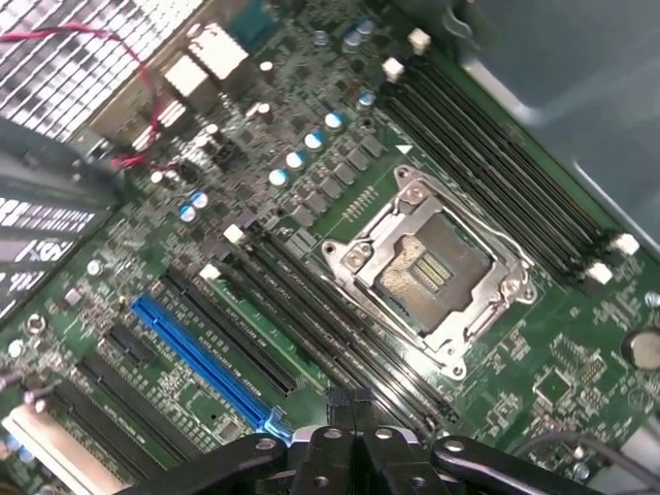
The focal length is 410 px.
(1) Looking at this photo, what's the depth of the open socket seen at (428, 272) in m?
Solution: 0.217 m
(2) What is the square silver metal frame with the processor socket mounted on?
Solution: The green circuit board
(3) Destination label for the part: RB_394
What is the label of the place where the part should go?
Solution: The part should go to the place labelled RB_394.
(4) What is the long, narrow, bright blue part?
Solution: An expansion card slot
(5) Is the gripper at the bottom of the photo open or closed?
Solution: The gripper is closed.
